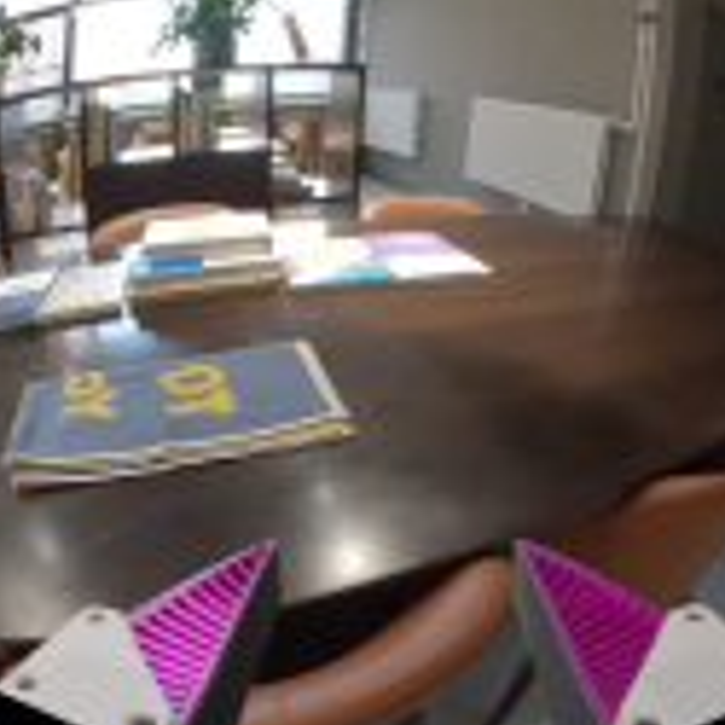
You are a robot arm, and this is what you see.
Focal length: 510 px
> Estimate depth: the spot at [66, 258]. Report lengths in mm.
981 mm
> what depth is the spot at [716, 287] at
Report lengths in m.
1.016 m
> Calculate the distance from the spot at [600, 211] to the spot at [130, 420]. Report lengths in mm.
2964 mm
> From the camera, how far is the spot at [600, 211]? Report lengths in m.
2.737 m
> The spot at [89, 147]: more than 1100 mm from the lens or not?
Yep
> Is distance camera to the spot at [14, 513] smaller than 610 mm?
Yep
